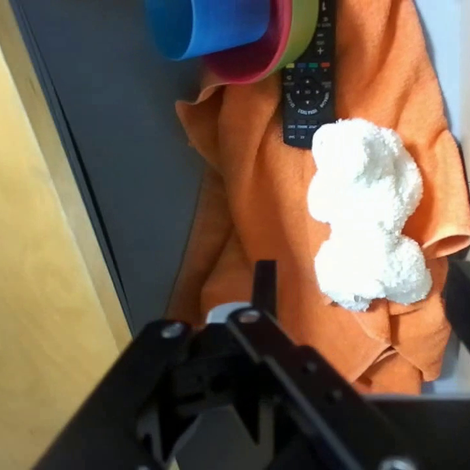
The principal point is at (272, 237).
position of the white plush toy wrt camera, x right, y down, z forward, units m? (0.079, -0.017, 0.393)
Please provide the camera-relative position of the black remote as an (x, y, z) triple in m, using the convention x right, y down, z forward. (0.033, -0.120, 0.416)
